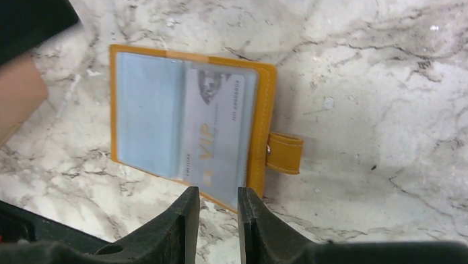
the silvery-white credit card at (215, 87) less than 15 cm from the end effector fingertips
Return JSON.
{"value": true}
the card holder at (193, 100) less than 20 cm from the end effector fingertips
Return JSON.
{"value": true}
